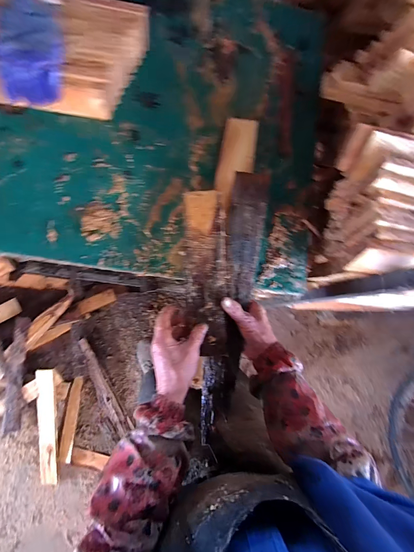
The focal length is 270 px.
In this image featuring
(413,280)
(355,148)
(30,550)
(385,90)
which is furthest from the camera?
(30,550)

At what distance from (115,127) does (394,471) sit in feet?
6.458

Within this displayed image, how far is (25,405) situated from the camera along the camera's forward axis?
3.976 ft

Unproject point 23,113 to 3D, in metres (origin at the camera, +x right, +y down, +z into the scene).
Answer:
(-0.367, -0.325, 0.533)

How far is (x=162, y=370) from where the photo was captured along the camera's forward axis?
15.82 inches

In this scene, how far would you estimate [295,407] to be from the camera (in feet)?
1.356

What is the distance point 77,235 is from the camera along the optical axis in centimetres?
50.3

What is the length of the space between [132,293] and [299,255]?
3.227ft

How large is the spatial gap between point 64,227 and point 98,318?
899 mm

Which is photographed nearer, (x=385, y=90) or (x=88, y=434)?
(x=385, y=90)

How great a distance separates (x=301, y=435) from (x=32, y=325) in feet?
4.076

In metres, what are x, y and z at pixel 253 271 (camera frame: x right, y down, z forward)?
(0.087, -0.009, 0.504)

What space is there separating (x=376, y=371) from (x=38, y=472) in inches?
68.94

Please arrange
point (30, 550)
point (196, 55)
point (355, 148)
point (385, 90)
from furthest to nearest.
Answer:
point (30, 550)
point (196, 55)
point (385, 90)
point (355, 148)

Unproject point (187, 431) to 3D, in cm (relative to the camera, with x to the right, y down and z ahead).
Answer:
(-2.8, 21.9, 37.5)

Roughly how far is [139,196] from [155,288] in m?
0.692

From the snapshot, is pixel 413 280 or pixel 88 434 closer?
pixel 413 280

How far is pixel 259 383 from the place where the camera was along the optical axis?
18.29 inches

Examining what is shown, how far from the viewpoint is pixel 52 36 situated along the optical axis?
1.430ft

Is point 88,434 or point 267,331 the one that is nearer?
point 267,331

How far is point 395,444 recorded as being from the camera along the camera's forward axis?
4.467 ft

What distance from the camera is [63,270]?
1155 millimetres

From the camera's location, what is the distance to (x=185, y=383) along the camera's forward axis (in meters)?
0.395
